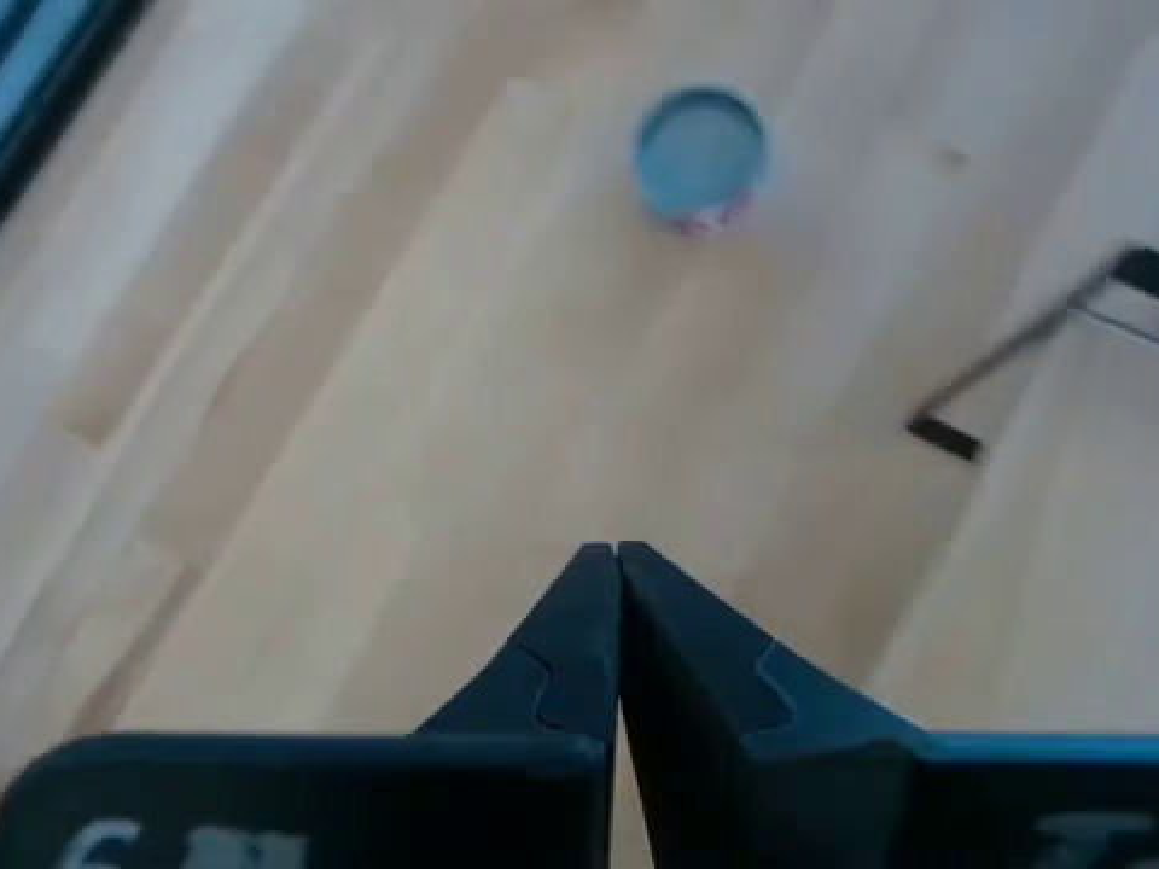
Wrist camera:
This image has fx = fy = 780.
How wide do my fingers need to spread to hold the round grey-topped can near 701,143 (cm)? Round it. Approx. 6 cm
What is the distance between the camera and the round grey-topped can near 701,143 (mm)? Approx. 383 mm
